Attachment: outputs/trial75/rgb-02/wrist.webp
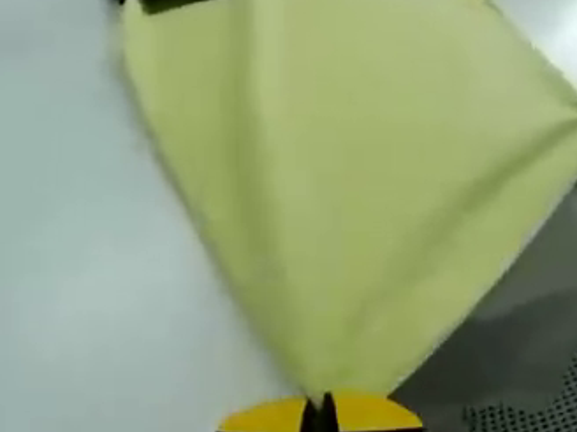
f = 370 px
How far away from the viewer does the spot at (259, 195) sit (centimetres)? 16.1
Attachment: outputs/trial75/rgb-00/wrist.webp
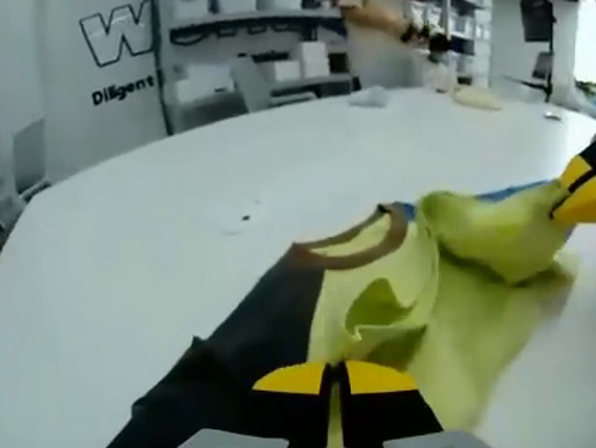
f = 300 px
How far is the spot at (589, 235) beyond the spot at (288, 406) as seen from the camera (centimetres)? 18.2
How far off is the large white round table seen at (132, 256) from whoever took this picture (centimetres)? 32.2
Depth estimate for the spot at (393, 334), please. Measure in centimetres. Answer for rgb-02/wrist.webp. 15.1
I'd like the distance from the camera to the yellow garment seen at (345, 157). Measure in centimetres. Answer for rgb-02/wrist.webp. 18.0
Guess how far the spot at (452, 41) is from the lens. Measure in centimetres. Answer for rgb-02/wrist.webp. 25.0
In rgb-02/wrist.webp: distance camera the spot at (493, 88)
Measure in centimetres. 23.7
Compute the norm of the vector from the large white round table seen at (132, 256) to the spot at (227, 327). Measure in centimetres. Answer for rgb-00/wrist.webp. 18.1
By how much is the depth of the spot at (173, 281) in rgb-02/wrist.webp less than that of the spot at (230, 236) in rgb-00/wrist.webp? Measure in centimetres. 19.3
